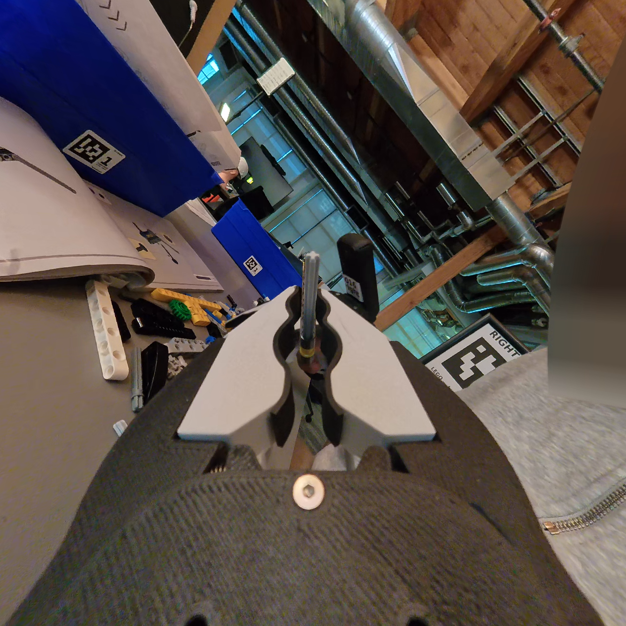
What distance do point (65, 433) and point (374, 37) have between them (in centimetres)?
349.6

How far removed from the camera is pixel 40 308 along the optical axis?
0.127m

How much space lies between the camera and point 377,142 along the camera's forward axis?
4326 millimetres

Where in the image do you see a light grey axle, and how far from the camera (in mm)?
(309, 291), 133 mm

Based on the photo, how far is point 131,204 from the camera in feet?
0.985

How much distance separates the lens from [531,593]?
3.9cm

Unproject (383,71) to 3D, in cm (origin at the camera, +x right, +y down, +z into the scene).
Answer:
(67.3, -229.3, 249.4)

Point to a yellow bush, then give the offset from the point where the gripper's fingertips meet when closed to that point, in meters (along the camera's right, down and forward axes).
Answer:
(306,353), offset (-0.003, 0.036, -0.015)

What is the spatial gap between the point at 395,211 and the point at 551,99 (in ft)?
7.812

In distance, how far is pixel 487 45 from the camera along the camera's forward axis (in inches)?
94.96

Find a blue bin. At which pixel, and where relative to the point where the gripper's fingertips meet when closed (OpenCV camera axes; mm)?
(101, 101), offset (-162, -148, 49)

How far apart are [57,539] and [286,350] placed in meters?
0.090

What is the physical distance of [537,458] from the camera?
208mm

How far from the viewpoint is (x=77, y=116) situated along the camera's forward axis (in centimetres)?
20.3

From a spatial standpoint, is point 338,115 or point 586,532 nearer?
point 586,532

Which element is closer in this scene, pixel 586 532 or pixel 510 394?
pixel 586 532

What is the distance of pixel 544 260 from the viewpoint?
2.218 meters

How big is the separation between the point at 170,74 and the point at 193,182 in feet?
0.436

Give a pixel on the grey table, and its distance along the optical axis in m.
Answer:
[44, 440], 0.094 m

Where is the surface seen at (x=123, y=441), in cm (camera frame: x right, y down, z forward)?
(-4.5, 3.0, 6.2)

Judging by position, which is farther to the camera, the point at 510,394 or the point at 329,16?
the point at 329,16
